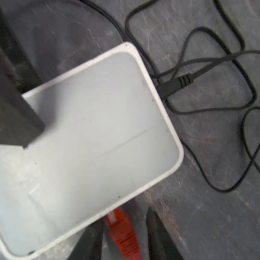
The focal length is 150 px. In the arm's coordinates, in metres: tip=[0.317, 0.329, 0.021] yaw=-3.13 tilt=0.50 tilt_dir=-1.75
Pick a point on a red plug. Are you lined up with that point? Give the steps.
Red plug: pixel (120, 229)
Spot straight below the gripper: (122, 220)
Error right in the picture: about -0.002 m
Error up in the picture: about -0.002 m
Picture right, in the arm's axes = (cos(yaw), sin(yaw)) = (cos(-3.13), sin(-3.13)) = (-1.000, -0.012)
Picture up, in the arm's axes = (-sin(yaw), cos(yaw)) = (0.012, -1.000)
Move = error right * picture right + error up * picture up = -0.002 * (-1.000, -0.012) + (-0.002) * (0.012, -1.000) = (0.002, 0.002) m
Target = tip + move = (0.317, 0.329) + (0.002, 0.002) = (0.319, 0.331) m
Length of the move = sqrt(0.002^2 + 0.002^2) = 0.003 m
Lined up (within 0.02 m)? 0.003 < 0.02, so yes
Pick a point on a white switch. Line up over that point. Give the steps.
White switch: pixel (68, 147)
Spot straight below the gripper: (122, 220)
Error right in the picture: about -0.029 m
Error up in the picture: about 0.042 m
Picture right, in the arm's axes = (cos(yaw), sin(yaw)) = (cos(-3.13), sin(-3.13)) = (-1.000, -0.012)
Picture up, in the arm's axes = (-sin(yaw), cos(yaw)) = (0.012, -1.000)
Move = error right * picture right + error up * picture up = -0.029 * (-1.000, -0.012) + 0.042 * (0.012, -1.000) = (0.030, -0.042) m
Target = tip + move = (0.317, 0.329) + (0.030, -0.042) = (0.347, 0.287) m
Length of the move = sqrt(0.030^2 + (-0.042)^2) = 0.052 m
Already lined up (within 0.02 m)? 0.052 >= 0.02, so no
